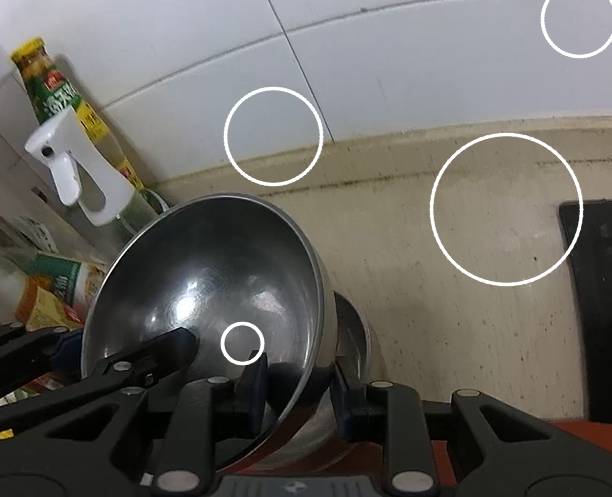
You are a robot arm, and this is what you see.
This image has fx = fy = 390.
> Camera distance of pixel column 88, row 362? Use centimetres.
About 15.4 cm.
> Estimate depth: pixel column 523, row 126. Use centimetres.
About 31.9 cm.
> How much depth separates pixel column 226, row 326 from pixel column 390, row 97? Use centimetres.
About 17.3 cm.
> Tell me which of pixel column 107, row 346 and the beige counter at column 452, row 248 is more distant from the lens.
The beige counter at column 452, row 248.
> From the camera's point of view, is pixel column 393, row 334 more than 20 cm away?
Yes.
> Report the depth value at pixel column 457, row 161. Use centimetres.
About 36.2 cm.
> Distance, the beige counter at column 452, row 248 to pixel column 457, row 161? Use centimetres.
About 9.8 cm.
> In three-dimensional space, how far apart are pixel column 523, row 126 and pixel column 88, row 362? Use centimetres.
About 38.0 cm.
